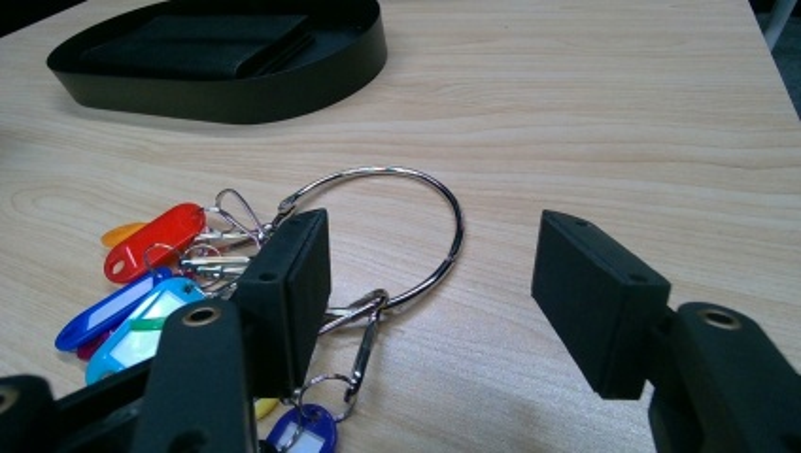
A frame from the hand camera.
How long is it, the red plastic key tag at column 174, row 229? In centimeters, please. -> Best guess, 4.8 cm.
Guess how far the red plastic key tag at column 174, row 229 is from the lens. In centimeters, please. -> The camera is 17.8 cm from the red plastic key tag at column 174, row 229.
